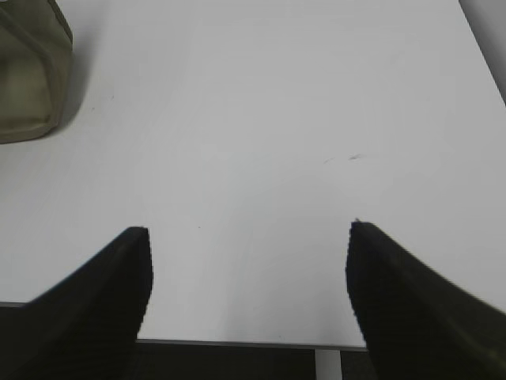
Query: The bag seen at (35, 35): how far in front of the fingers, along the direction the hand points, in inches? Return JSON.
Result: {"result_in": 11}
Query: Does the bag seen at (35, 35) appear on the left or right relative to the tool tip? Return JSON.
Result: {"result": "left"}
